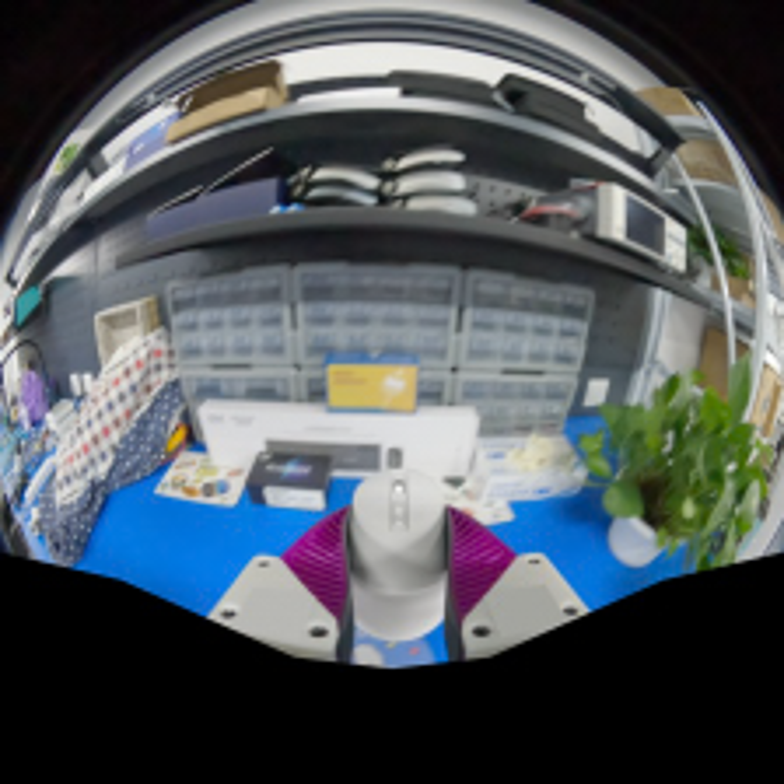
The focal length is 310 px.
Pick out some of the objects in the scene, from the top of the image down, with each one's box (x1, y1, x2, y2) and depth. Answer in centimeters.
clear plastic drawer cabinet: [294, 262, 462, 368]; 50.1 cm
clear plastic drawer cabinet: [168, 266, 294, 364]; 50.5 cm
clear plastic drawer cabinet: [458, 270, 595, 374]; 51.4 cm
yellow box: [326, 360, 420, 413]; 49.3 cm
white keyboard box: [200, 399, 480, 480]; 53.8 cm
small black box: [248, 452, 332, 511]; 48.1 cm
sticker sheet: [154, 452, 248, 508]; 51.8 cm

